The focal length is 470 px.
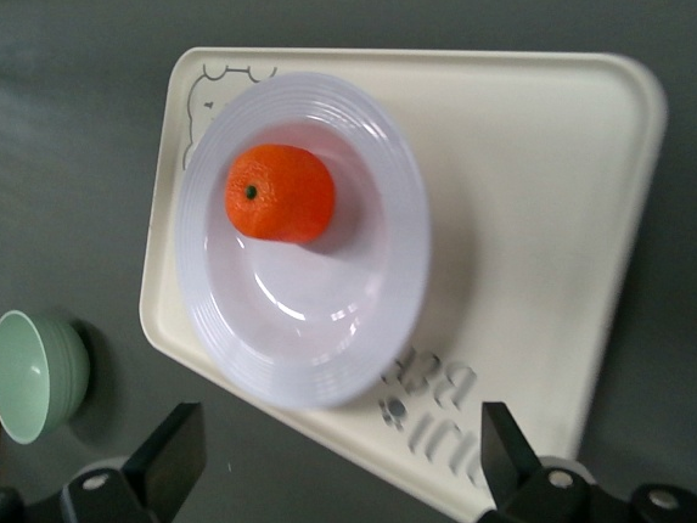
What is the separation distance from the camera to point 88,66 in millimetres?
514

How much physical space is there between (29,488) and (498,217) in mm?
671

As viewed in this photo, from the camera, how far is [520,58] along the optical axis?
0.843 ft

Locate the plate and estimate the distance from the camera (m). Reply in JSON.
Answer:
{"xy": [338, 325], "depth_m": 0.330}

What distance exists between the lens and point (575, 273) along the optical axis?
24.7 centimetres

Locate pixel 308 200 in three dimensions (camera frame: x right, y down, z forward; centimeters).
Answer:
(-2.5, -3.8, 29.4)

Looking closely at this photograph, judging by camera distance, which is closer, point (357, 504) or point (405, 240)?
point (405, 240)

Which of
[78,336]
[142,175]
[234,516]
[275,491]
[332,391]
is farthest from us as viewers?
[78,336]

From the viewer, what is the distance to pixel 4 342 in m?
0.524

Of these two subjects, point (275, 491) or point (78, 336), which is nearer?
point (275, 491)

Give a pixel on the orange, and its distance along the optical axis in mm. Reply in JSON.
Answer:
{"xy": [279, 193], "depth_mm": 280}

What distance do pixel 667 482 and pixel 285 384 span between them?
0.763 feet

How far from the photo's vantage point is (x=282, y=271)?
0.359 m

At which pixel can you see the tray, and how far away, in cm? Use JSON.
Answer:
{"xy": [544, 202], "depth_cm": 25.5}

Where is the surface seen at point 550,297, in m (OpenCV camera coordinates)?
(0.111, 0.020, 0.254)

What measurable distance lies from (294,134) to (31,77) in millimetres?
463

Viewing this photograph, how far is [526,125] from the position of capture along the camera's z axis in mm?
258

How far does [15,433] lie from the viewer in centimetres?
50.4

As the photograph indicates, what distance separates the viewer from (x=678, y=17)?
0.219 m

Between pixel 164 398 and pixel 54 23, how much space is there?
17.96 inches
